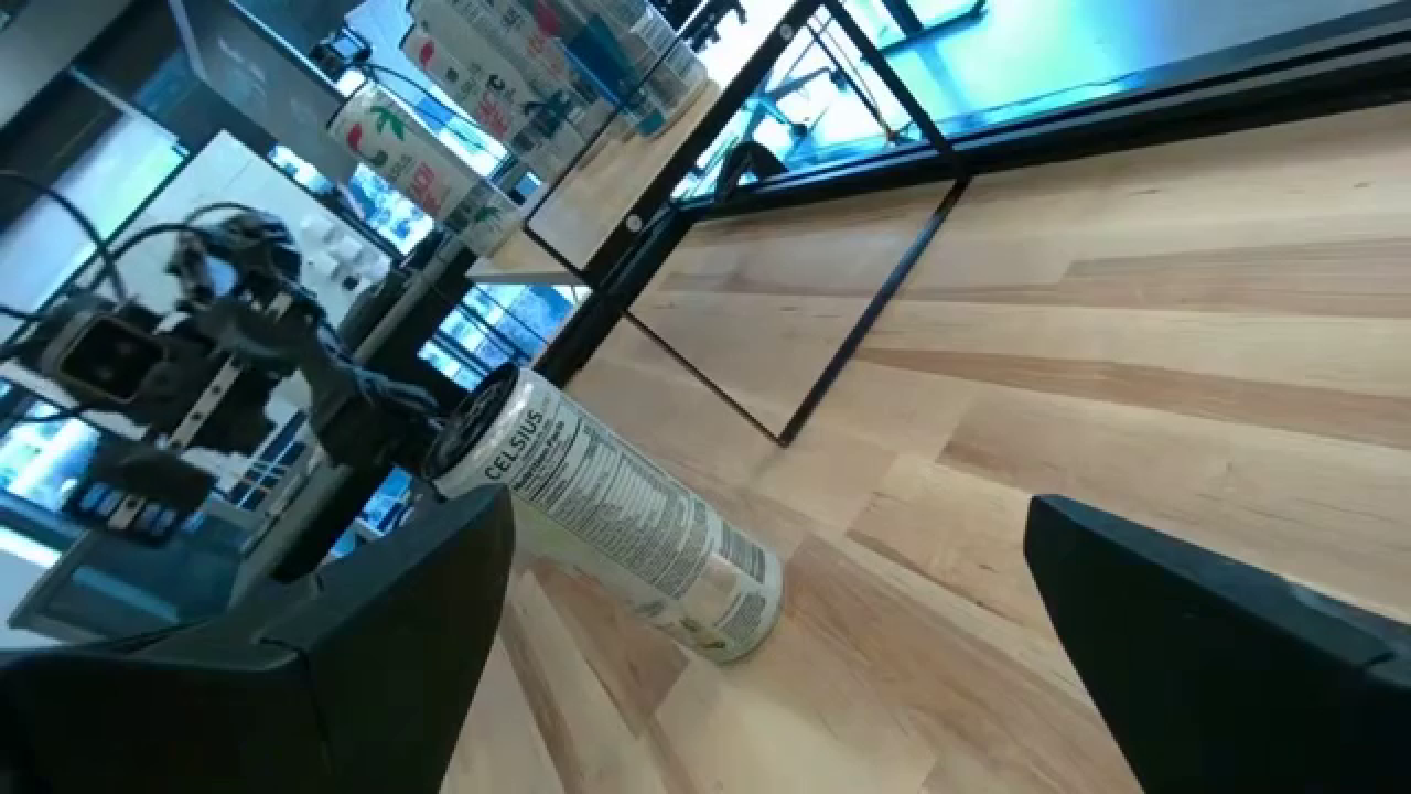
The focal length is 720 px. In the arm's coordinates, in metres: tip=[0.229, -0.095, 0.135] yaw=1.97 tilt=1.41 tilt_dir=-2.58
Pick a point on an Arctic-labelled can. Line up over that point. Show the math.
Arctic-labelled can: at (609, 517)
Where the gripper would land: below the image
Gap right in the image: about -0.113 m
Gap up in the image: about 0.120 m
Image right, in the arm's axes = (cos(yaw), sin(yaw)) = (cos(1.97), sin(1.97)) = (-0.389, 0.921)
Image up, in the arm's axes = (-sin(yaw), cos(yaw)) = (-0.921, -0.389)
Move = gap right * image right + gap up * image up = -0.113 * (-0.389, 0.921) + 0.120 * (-0.921, -0.389) = (-0.067, -0.151) m
New position = tip + move = (0.229, -0.095) + (-0.067, -0.151) = (0.162, -0.246) m
Distance to move = sqrt((-0.067)^2 + (-0.151)^2) = 0.165 m
Lined up before the move (within 0.02 m)? 0.165 >= 0.02, so no
